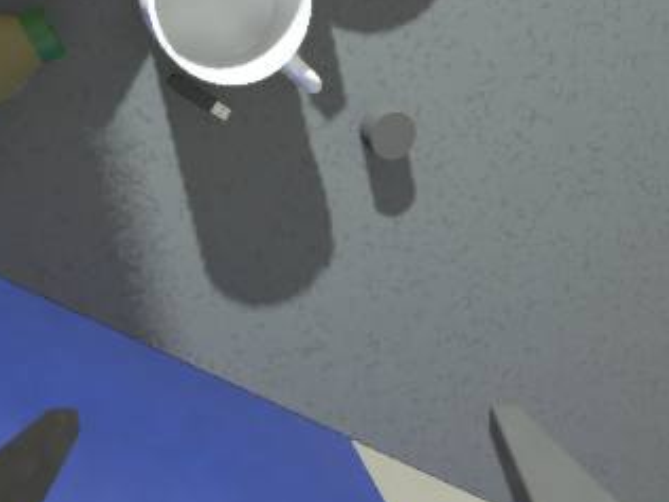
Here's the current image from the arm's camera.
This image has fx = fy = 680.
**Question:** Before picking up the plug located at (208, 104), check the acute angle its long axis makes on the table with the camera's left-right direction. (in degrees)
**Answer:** 36°

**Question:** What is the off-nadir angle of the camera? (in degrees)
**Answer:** 30°

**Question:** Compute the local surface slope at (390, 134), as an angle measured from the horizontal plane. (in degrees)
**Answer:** 0°

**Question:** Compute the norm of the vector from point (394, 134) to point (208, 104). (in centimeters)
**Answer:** 13.3 centimetres

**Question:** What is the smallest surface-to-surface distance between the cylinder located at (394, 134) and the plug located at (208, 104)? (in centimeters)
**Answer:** 9.8 centimetres

